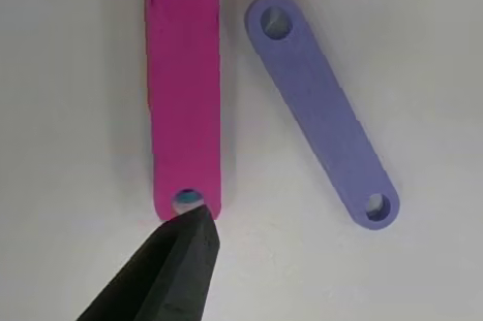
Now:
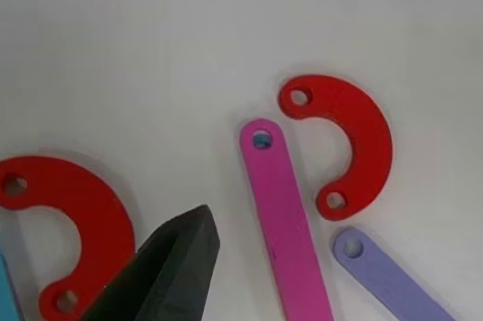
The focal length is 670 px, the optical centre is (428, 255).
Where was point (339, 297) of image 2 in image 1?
[237, 89]
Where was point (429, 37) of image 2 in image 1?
out of view
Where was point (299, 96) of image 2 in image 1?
out of view
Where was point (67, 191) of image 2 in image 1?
out of view
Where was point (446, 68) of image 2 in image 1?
out of view
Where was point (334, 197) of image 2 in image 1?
out of view
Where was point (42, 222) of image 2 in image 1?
out of view
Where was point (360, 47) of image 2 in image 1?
out of view
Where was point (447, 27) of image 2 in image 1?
out of view
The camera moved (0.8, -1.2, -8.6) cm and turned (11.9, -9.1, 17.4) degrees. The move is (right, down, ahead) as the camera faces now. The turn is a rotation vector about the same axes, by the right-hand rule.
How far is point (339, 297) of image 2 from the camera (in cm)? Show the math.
In image 1: (237, 89)
Lens distortion: small
With the camera's turn undone = (237, 89) rotated by (-11.9, 9.1, -17.4) degrees = (332, 278)
Parallax in y = 278 - 297 = -19 px
Pixels from centre = 278 - 255 = 23 px
Depth = (focal length * move down - pixels from centre * move ahead) / parallax = (670 * (-1.2) - 23 * (-8.6)) / (-19) = (-804 - (-197.8)) / (-19) = -606.2 / (-19) = 31.9 cm
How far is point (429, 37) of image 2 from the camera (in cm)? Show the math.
In image 1: out of view, so can't triangulate
Depth by eye ~ 33.5 cm
